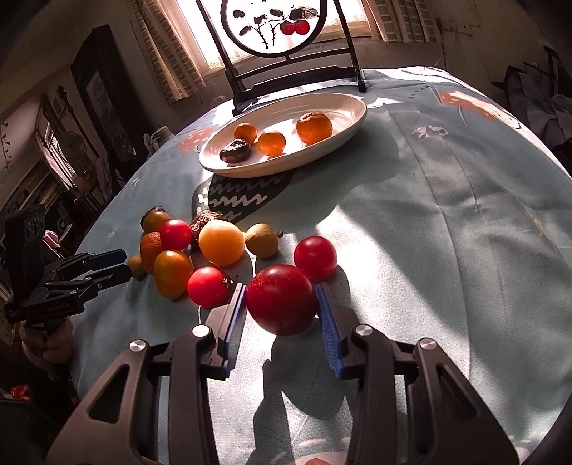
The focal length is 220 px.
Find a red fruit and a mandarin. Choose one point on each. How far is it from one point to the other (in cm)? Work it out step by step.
Red fruit: pixel (281, 297), depth ≈ 10.1 cm
Mandarin: pixel (314, 128), depth ≈ 23.9 cm
Difference in the image plane ≈ 16.0 cm
Depth difference = 23.9 - 10.1 = 13.8 cm
Total distance = √(difference in the image plane² + depth difference²) = √(16.0² + 13.8²) = 21.1 cm
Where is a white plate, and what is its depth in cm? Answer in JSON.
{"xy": [346, 110], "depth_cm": 30.2}
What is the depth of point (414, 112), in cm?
24.5
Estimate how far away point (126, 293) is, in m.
0.205
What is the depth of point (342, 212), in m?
0.177
